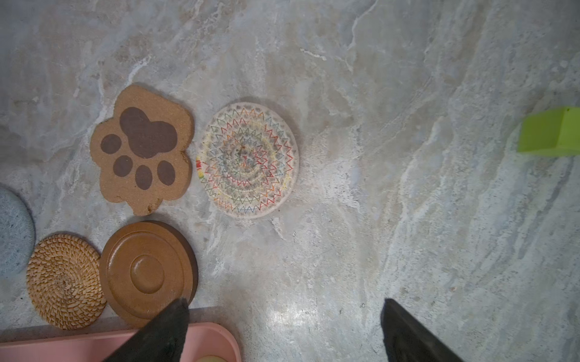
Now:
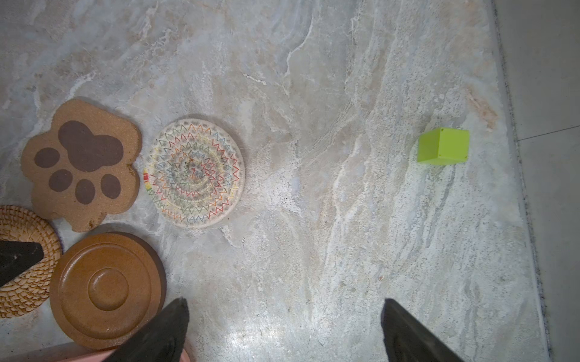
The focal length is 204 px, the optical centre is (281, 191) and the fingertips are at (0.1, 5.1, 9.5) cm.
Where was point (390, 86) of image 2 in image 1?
[487, 54]
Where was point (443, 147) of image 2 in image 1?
[567, 134]
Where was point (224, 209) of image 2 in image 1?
[275, 200]
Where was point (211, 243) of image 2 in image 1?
[260, 234]
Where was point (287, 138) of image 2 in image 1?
[347, 123]
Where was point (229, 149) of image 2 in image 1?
[283, 135]
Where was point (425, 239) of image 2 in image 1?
[518, 249]
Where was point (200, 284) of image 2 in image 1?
[249, 275]
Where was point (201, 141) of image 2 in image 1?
[253, 127]
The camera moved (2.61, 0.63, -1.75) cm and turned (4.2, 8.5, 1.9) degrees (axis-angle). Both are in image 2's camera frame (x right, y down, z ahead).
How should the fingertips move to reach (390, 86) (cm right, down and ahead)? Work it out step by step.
Match in image 1: (487, 54)
Lens distortion: small
With the camera's turn undone = (487, 54) rotated by (-4.2, -8.5, -1.9) degrees = (423, 84)
Disparity in x = 423 - 390 = 33 px
Pixels from centre = 423 - 281 = 142 px
Depth = (focal length × move right - pixels from centre × move ahead) / disparity = (204 × 2.61 - 142 × (-1.75)) / 33 = (532.44 - (-248.5)) / 33 = 780.94 / 33 = 23.7 cm
Right of the camera ≈ 12.8 cm
Down from the camera ≈ -11.3 cm
From the fingertips = (right, down, depth) - fingertips = (12.8, -11.3, 23.7) - (0.1, 5.1, 9.5) = (12.7, -16.4, 14.2) cm
Would the fingertips close on that exact spot? no
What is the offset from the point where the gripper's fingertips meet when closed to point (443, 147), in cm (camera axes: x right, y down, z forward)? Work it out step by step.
Match in image 1: (567, 134)
Lens distortion: small
With the camera's turn undone = (567, 134) rotated by (-4.2, -8.5, -1.9) degrees = (487, 150)
Disparity in x = 487 - 443 = 44 px
Pixels from centre = 487 - 281 = 206 px
Depth = (focal length × move right - pixels from centre × move ahead) / disparity = (204 × 2.61 - 206 × (-1.75)) / 44 = (532.44 - (-360.5)) / 44 = 892.94 / 44 = 20.3 cm
Right of the camera ≈ 16.2 cm
Down from the camera ≈ -4.1 cm
From the fingertips = (right, down, depth) - fingertips = (16.2, -4.1, 20.3) - (0.1, 5.1, 9.5) = (16.1, -9.2, 10.8) cm
Would the fingertips close on that exact spot? no
